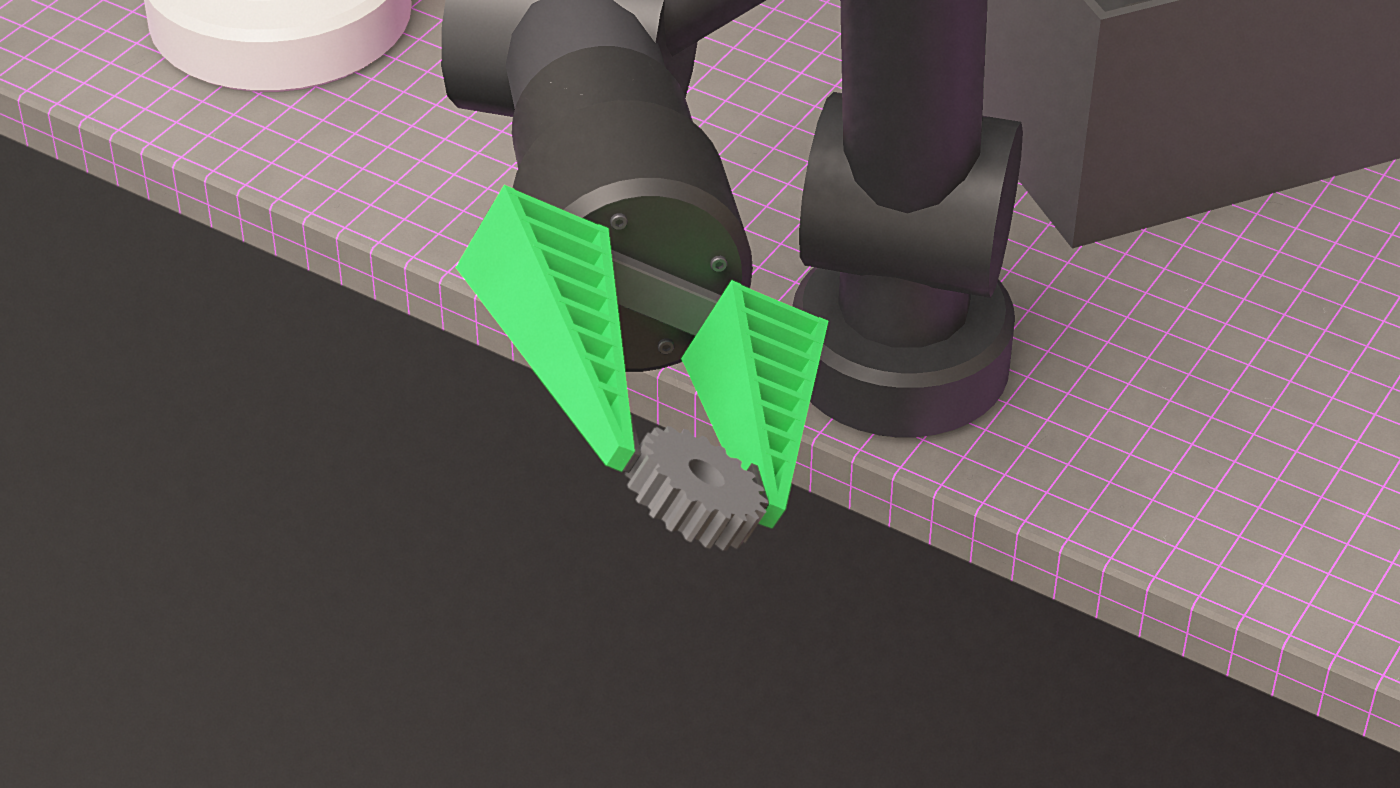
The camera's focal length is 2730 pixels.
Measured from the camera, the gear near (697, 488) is 71cm away.
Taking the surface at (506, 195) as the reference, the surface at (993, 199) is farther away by 25cm.
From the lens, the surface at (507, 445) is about 231cm away.
